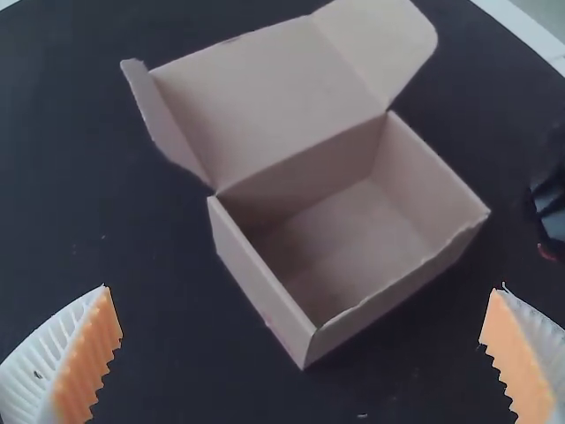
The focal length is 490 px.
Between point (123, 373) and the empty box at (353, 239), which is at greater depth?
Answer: The empty box at (353, 239)
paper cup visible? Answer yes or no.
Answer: No
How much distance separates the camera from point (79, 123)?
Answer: ~49.6 cm
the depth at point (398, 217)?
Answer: ~45.3 cm
